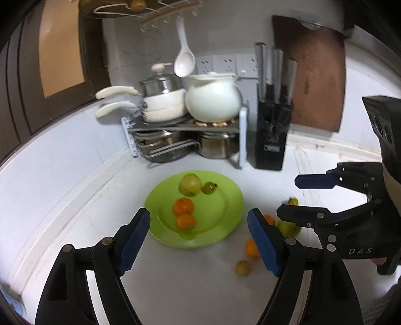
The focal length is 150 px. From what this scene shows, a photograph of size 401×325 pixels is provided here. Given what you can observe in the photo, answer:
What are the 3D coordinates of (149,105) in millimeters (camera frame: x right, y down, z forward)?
(-152, -198, 427)

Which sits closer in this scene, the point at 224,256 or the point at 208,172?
the point at 224,256

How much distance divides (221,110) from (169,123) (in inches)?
6.22

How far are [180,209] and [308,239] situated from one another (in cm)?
27.1

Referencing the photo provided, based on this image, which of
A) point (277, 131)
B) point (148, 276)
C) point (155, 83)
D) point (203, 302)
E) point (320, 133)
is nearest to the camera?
point (203, 302)

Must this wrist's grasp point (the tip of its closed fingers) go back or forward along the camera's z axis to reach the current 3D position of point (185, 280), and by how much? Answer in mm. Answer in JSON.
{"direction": "forward", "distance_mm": 77}

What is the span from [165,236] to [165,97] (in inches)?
14.69

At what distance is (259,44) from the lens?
20.4cm

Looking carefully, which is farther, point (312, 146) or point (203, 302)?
point (312, 146)

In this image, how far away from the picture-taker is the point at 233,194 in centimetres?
33.7

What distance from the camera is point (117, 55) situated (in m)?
0.386

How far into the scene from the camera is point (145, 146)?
1.468ft

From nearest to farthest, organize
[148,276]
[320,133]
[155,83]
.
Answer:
[148,276]
[155,83]
[320,133]

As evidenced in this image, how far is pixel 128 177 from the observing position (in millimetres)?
469

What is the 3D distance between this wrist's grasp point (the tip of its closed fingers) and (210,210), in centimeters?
20.2

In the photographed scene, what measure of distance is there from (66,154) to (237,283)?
1.658 ft

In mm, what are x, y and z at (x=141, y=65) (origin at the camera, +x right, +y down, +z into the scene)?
(-208, -381, 443)

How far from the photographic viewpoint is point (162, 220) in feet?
1.004

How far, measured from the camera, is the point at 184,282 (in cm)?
20.4

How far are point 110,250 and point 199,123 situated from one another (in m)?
0.382

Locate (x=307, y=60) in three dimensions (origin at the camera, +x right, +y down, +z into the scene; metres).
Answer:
(0.344, -0.348, 0.302)

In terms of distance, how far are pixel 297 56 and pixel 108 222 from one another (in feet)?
2.374

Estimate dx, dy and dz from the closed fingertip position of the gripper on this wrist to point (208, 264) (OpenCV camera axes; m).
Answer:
(0.016, 0.128, 0.098)

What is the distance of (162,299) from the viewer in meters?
0.178

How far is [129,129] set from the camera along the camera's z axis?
1.570ft

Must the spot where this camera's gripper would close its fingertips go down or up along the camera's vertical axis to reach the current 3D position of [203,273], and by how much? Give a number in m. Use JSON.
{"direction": "down", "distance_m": 0.139}

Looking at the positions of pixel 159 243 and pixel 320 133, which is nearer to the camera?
pixel 159 243
